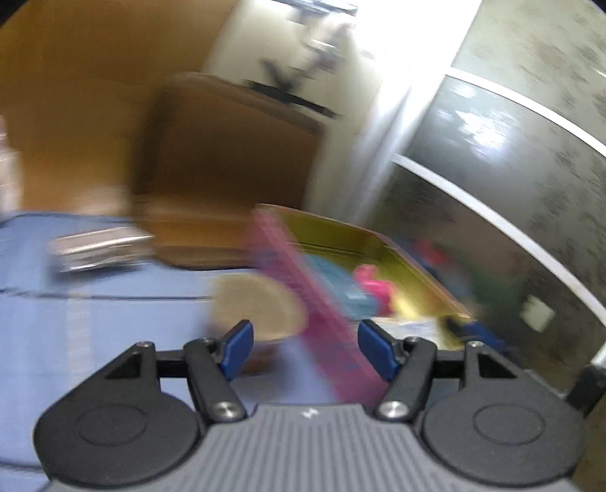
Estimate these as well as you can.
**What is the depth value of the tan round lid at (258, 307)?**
Depth: 23.5 centimeters.

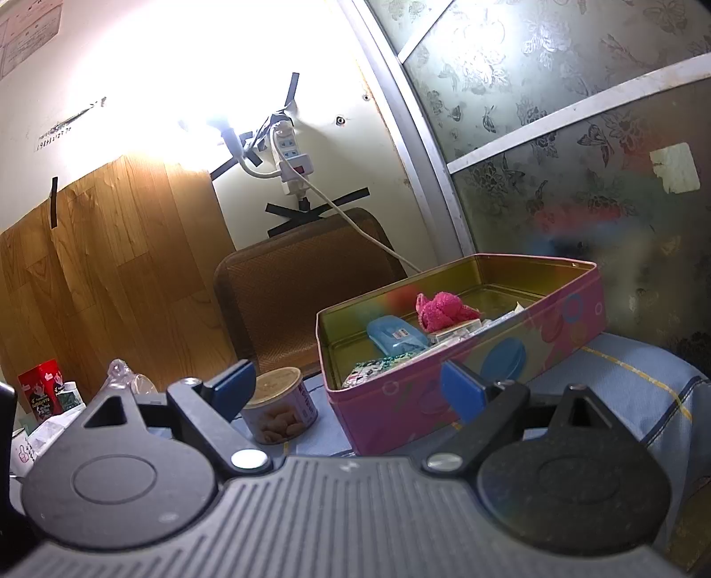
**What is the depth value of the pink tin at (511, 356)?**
Depth: 25.0 centimeters.

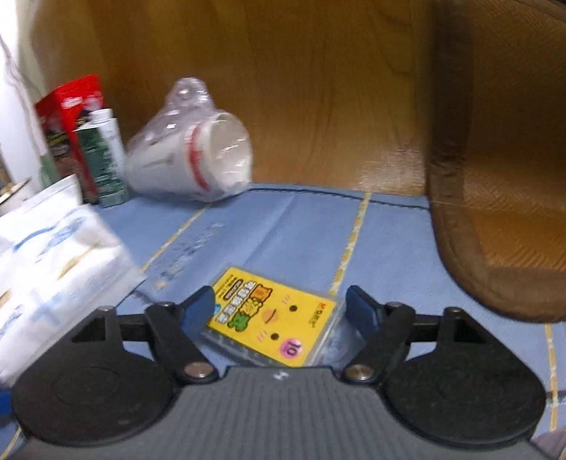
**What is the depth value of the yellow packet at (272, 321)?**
Depth: 13.6 centimeters.

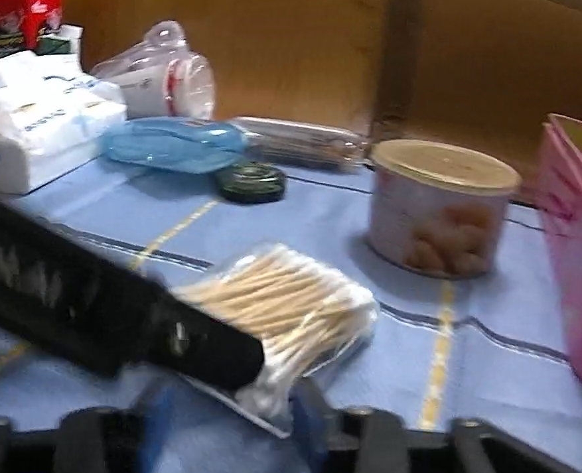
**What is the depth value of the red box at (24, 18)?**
Depth: 51.3 centimeters.

